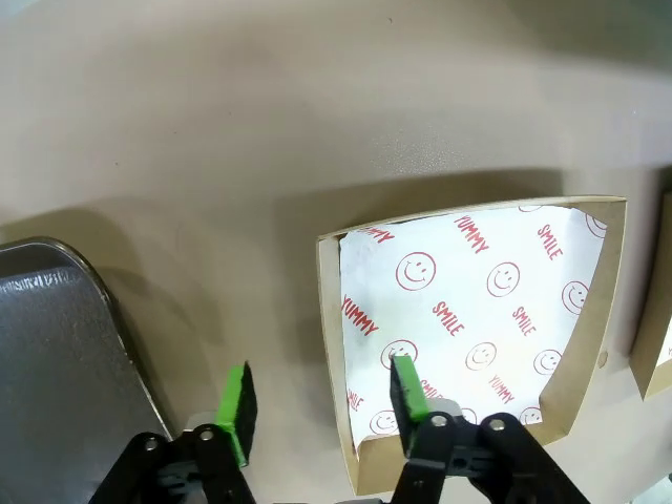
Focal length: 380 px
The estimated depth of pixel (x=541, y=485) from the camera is 0.066 m.
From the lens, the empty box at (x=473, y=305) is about 0.167 m away.
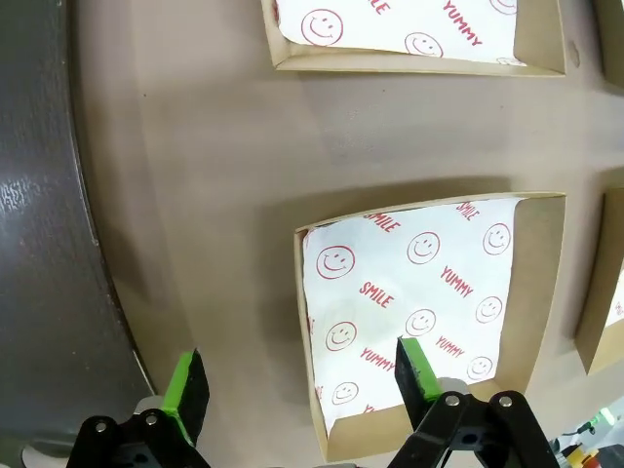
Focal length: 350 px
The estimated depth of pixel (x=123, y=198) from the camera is 0.143 m.
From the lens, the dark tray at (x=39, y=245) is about 0.141 m away.
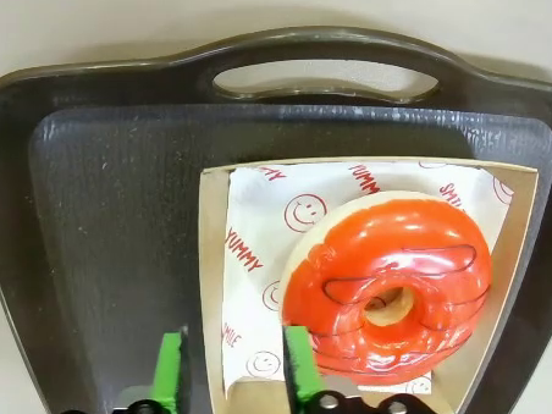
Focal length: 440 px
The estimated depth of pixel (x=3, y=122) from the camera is 0.149 m.
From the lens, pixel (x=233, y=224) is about 0.176 m away.
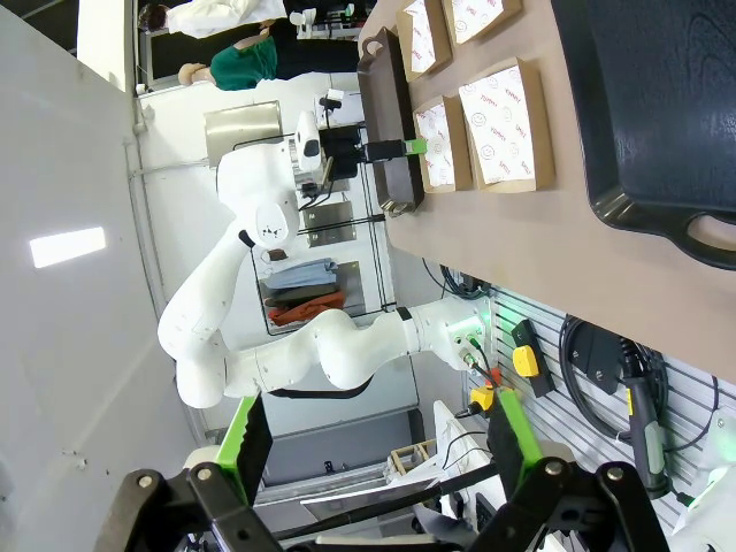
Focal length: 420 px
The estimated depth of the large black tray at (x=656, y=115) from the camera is 0.247 m.
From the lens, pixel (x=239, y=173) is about 0.623 m away.
